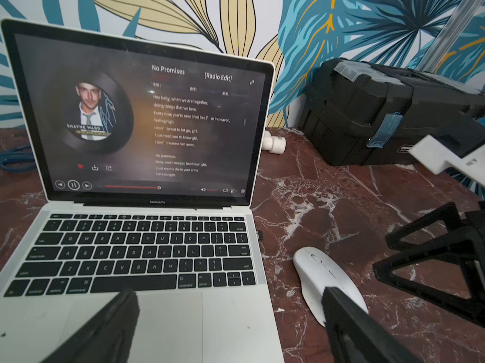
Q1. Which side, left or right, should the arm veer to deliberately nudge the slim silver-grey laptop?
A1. left

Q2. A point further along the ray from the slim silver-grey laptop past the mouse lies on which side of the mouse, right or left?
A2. right

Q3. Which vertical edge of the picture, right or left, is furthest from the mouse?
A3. left

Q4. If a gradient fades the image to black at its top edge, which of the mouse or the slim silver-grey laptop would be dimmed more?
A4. the slim silver-grey laptop

